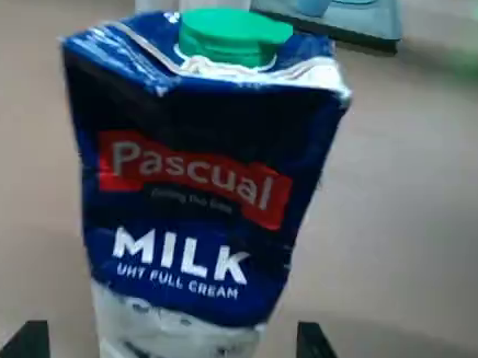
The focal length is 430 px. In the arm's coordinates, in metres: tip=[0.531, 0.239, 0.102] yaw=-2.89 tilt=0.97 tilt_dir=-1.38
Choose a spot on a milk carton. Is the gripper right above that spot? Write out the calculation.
Milk carton: at (203, 218)
Going straight down, the gripper lands at: (174, 340)
Gap right in the picture ≈ 0.006 m
Gap up in the picture ≈ 0.011 m
Picture right, in the arm's axes = (cos(yaw), sin(yaw)) = (cos(-2.89), sin(-2.89)) = (-0.969, -0.249)
Picture up, in the arm's axes = (-sin(yaw), cos(yaw)) = (0.249, -0.969)
Move = gap right * picture right + gap up * picture up = 0.006 * (-0.969, -0.249) + 0.011 * (0.249, -0.969) = (-0.003, -0.012) m
New position = tip + move = (0.531, 0.239) + (-0.003, -0.012) = (0.528, 0.227) m
Distance to move = sqrt((-0.003)^2 + (-0.012)^2) = 0.012 m
Lined up (within 0.02 m)? 0.012 < 0.02, so yes
